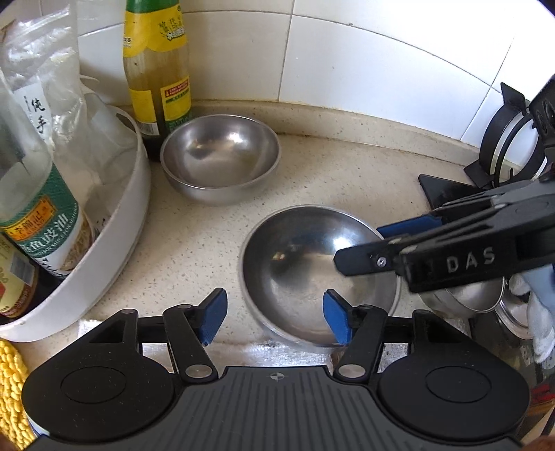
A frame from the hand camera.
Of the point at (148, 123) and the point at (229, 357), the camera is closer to the point at (229, 357).
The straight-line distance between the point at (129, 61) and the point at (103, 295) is 212 millimeters.
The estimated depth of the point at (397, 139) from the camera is 345 millimeters.
